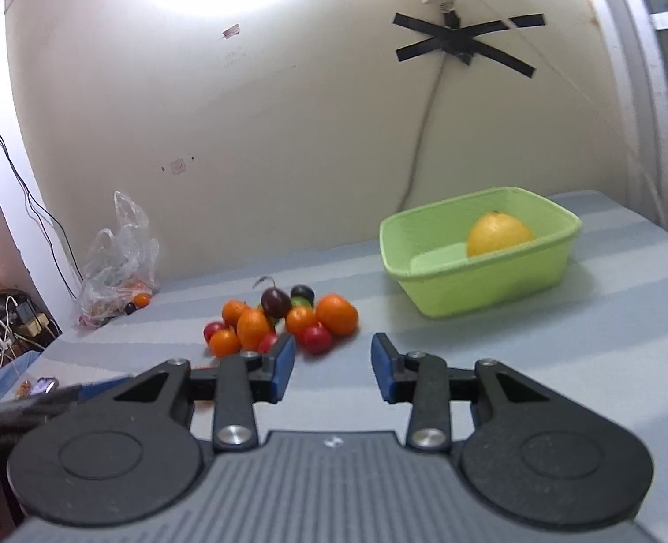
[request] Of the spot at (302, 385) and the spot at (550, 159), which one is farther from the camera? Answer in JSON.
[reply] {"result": "spot at (550, 159)"}
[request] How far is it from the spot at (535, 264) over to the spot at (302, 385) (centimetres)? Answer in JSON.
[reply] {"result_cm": 20}
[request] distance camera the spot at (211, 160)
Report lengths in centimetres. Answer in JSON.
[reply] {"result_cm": 52}
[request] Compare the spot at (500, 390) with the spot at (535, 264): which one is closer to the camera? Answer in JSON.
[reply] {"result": "spot at (500, 390)"}
